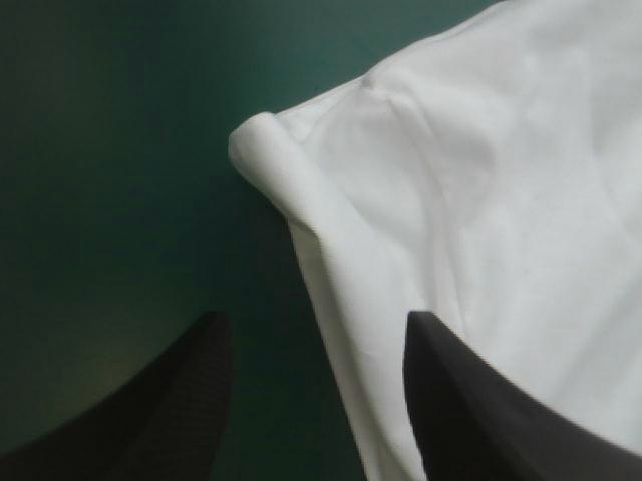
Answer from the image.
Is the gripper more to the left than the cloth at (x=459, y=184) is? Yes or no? yes
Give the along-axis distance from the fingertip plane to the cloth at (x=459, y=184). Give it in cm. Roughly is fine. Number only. 12
